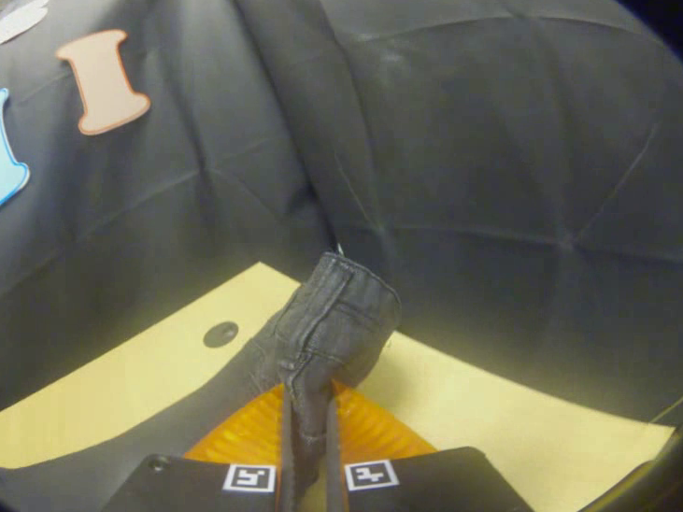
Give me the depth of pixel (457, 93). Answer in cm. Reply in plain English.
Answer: Pixel (457, 93) lies at roughly 38.1 centimetres from the camera.
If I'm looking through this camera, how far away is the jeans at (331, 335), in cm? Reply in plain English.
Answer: The camera sees the jeans at (331, 335) at a depth of 13.5 centimetres.
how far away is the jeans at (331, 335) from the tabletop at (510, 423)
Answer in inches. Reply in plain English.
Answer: The distance from the tabletop at (510, 423) to the jeans at (331, 335) is 6.7 inches.
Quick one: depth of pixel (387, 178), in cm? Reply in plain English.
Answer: Relative to the camera, pixel (387, 178) sits at a depth of 54.3 centimetres.
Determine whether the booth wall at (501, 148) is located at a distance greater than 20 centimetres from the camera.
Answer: Yes.
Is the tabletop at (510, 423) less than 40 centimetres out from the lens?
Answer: Yes.
